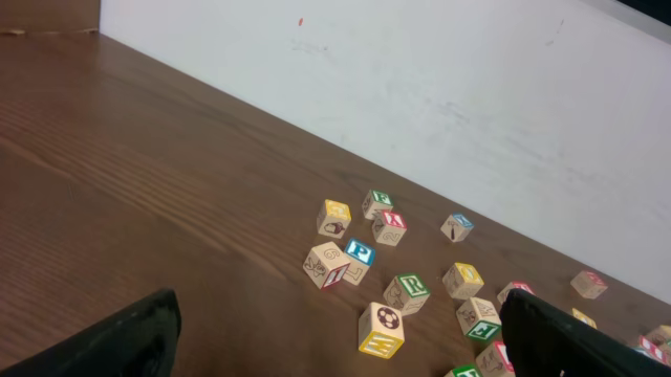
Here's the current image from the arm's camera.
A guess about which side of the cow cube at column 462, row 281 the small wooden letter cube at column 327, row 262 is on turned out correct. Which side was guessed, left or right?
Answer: left
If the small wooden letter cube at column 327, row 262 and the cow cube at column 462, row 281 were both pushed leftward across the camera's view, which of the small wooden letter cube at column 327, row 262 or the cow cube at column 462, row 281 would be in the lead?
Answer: the small wooden letter cube
